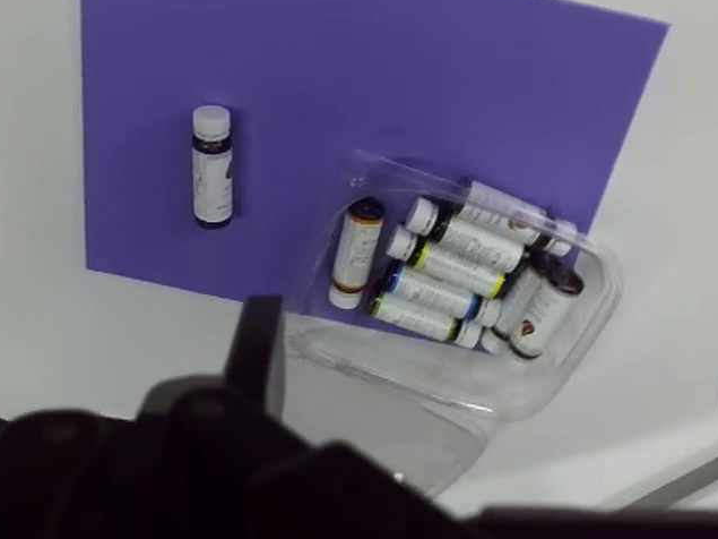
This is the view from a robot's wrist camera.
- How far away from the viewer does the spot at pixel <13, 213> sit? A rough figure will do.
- 57 cm
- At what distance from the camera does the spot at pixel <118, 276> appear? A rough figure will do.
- 60 cm
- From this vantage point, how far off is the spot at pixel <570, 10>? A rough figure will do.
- 45 cm
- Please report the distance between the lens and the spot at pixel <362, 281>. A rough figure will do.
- 55 cm
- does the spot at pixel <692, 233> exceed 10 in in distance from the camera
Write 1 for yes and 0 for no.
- 1
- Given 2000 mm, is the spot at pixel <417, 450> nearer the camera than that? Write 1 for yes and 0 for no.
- 1
